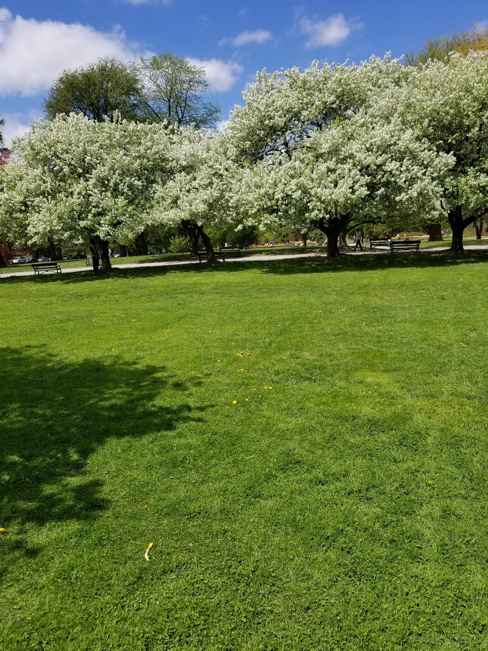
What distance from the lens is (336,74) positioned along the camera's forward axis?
22.5m

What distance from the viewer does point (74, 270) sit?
29.7 m

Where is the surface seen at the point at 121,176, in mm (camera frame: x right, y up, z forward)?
(-7610, 9284, 23297)

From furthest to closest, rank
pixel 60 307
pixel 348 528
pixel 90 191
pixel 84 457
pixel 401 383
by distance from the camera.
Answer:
pixel 90 191 → pixel 60 307 → pixel 401 383 → pixel 84 457 → pixel 348 528

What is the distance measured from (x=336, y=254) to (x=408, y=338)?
731 inches

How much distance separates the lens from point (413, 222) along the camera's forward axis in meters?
45.4

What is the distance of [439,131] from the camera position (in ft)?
69.3

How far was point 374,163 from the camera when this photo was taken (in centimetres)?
1950

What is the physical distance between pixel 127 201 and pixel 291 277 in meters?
11.6

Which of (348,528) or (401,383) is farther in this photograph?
(401,383)

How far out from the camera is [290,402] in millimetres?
5762

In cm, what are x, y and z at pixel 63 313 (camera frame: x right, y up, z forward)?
(-623, 42, 1291)

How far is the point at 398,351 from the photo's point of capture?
7.64m

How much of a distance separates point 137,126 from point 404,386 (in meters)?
27.5

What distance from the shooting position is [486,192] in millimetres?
19547

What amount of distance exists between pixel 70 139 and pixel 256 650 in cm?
2633

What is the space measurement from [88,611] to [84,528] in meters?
0.84

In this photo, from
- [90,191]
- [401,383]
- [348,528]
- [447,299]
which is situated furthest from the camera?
[90,191]

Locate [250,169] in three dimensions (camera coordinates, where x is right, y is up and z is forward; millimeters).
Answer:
(389, 9630, 23156)

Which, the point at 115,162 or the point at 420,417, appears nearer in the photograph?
the point at 420,417

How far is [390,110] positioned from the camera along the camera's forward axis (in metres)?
21.2

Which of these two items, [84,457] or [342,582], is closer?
[342,582]

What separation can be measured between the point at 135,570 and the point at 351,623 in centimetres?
177
